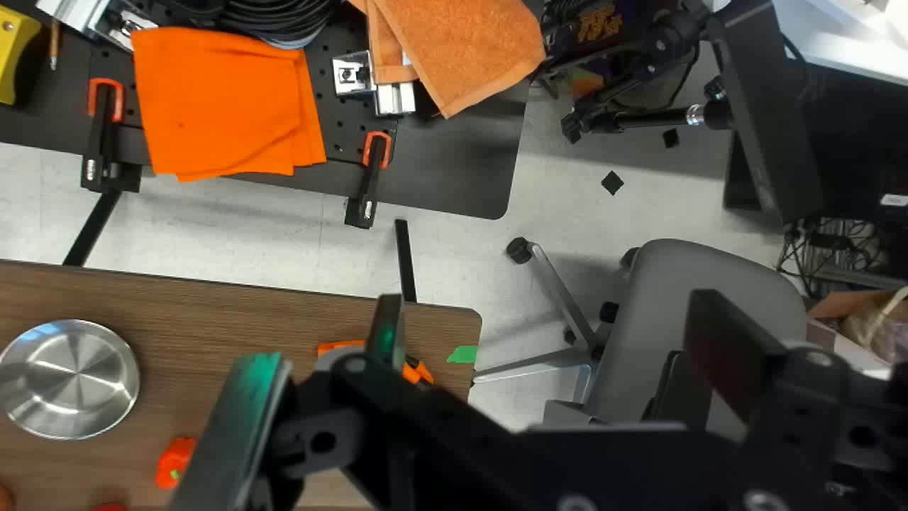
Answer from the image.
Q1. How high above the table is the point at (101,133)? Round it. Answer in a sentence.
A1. It's 4 cm up.

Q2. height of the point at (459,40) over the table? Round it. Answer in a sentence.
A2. It's 5 cm up.

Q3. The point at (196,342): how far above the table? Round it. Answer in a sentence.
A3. Its height is 0 cm.

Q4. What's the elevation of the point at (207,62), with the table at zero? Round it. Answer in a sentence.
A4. Its height is 2 cm.

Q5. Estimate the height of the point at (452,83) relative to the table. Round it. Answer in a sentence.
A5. It's 6 cm up.

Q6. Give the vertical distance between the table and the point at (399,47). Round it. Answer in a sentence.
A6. Its height is 4 cm.

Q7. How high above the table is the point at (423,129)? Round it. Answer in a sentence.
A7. It's 0 cm up.

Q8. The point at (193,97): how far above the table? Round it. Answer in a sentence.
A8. Its height is 2 cm.

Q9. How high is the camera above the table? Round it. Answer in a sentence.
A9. It's 63 cm up.

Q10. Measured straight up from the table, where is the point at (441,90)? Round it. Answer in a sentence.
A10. It's 6 cm up.

